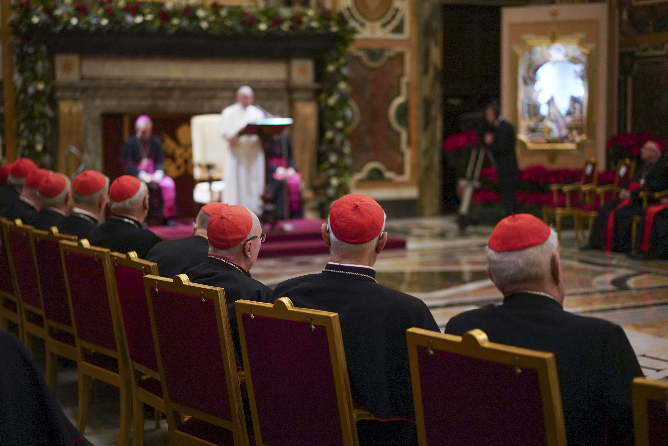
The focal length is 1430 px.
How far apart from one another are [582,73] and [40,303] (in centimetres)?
1554

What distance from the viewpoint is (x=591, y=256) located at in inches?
592

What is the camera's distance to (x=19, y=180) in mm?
11305

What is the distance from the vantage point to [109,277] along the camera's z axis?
534 cm

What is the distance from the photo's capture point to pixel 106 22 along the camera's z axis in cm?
1781

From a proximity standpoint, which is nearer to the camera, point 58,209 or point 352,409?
point 352,409

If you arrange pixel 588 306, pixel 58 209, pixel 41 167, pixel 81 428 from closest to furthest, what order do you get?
pixel 81 428 → pixel 58 209 → pixel 588 306 → pixel 41 167

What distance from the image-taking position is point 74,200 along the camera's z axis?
26.2ft

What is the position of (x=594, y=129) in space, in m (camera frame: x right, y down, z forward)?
(3.83, -1.38, 21.06)

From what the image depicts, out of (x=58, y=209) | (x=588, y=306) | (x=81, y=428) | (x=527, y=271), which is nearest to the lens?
(x=527, y=271)

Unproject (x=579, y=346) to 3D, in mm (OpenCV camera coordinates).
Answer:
(549, 276, 3197)

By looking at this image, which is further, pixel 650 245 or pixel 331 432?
pixel 650 245

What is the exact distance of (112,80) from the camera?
1886 centimetres

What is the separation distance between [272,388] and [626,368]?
0.98 meters

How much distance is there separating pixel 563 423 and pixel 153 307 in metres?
1.95

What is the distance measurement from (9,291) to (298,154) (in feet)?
40.9

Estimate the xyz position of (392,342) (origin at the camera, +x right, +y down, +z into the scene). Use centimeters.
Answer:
(16, 32, 388)

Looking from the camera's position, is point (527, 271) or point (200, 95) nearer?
point (527, 271)

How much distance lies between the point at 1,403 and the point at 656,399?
3.87 ft

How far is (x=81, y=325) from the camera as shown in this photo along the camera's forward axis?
5.84 m

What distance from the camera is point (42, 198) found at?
8.53 meters

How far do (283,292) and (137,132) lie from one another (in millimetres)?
13598

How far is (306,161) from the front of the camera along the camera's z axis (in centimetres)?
2070
